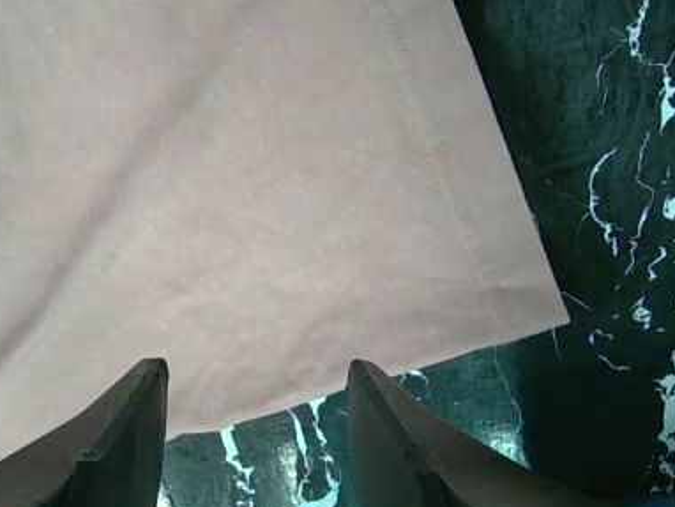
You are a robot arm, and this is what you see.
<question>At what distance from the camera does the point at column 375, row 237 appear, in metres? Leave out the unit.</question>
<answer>0.27</answer>
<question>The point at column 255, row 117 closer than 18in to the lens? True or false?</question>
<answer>True</answer>
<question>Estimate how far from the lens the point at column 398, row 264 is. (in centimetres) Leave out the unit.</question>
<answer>27</answer>
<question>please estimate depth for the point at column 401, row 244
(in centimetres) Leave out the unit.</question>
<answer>27</answer>
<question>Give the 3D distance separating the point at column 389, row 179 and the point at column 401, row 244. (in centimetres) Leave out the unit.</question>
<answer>3</answer>
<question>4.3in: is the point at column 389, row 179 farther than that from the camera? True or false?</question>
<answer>True</answer>
